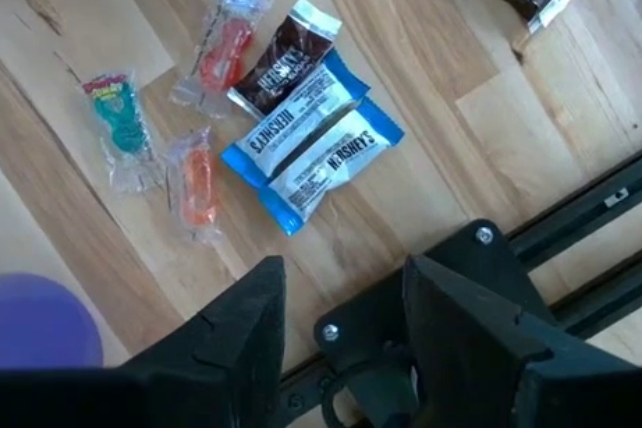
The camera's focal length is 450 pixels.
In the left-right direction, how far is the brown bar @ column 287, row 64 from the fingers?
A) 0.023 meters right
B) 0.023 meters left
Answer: B
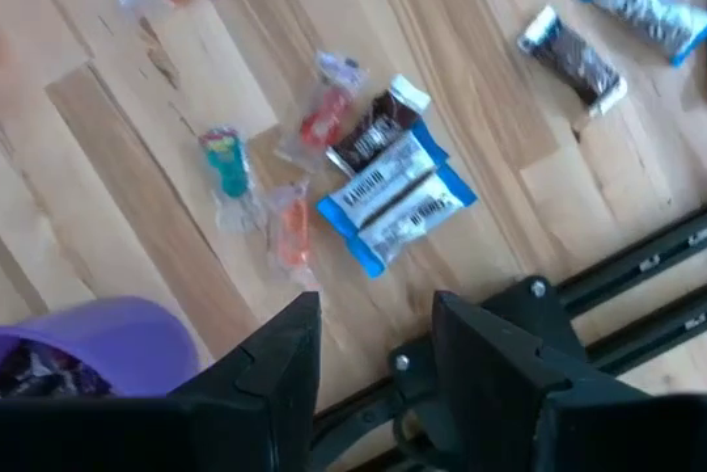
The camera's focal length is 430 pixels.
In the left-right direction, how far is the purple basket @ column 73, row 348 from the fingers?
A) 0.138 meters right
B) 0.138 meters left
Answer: B
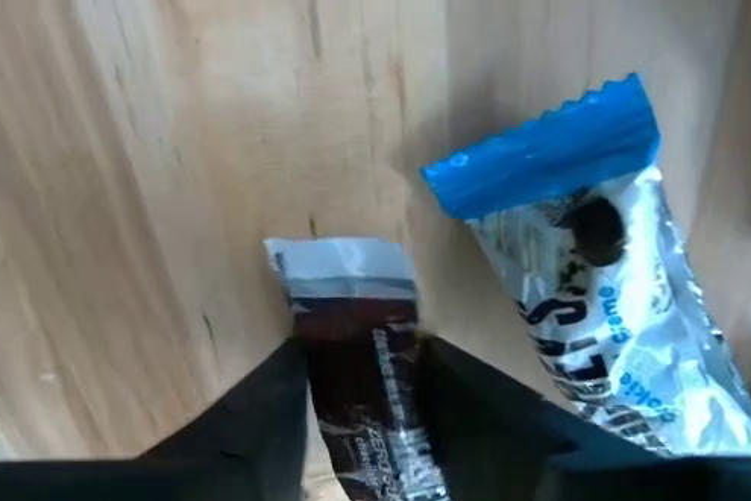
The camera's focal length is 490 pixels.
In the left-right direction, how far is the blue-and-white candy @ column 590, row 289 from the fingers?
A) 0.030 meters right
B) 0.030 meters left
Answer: A
